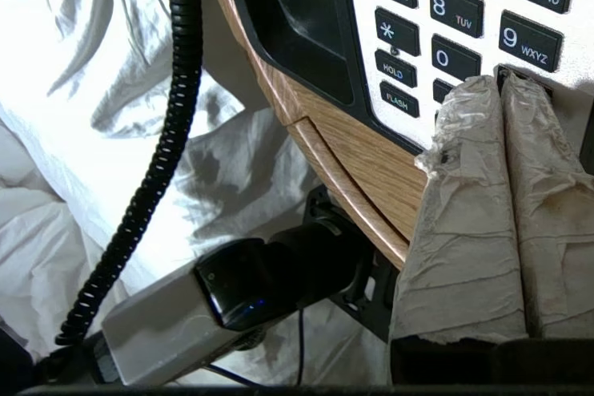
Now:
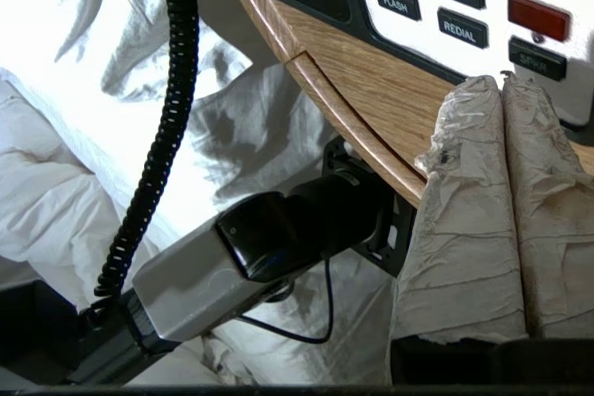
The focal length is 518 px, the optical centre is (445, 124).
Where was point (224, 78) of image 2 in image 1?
[215, 120]
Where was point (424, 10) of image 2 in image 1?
[431, 112]
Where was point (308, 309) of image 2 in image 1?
[276, 356]
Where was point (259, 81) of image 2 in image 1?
[248, 124]
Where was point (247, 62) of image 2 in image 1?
[239, 107]
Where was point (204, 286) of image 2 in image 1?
[177, 332]
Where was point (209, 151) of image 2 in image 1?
[191, 190]
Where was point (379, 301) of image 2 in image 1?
[348, 349]
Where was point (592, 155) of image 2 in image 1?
hidden
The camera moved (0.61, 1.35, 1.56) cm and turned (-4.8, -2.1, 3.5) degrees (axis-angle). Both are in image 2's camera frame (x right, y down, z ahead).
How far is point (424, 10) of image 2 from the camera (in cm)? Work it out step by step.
Same point in image 1: (431, 112)
Lens distortion: small
With the camera's turn undone = (431, 112) rotated by (4.8, 2.1, -3.5) degrees = (448, 69)
Shift in y = 69 - 10 = 59 px
Pixels from centre = 69 - 124 = -55 px
Depth = (focal length × move down - pixels from centre × move ahead) / shift = (518 × 1.35 - (-55) × 1.56) / 59 = (699.3 - (-85.8)) / 59 = 785.1 / 59 = 13.3 cm
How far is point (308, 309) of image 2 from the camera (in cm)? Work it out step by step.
Same point in image 1: (276, 356)
Lens distortion: small
With the camera's turn undone = (276, 356) rotated by (4.8, 2.1, -3.5) degrees = (314, 312)
Shift in x = 314 - 308 = 6 px, too small to triangulate
Depth ≈ 79.1 cm
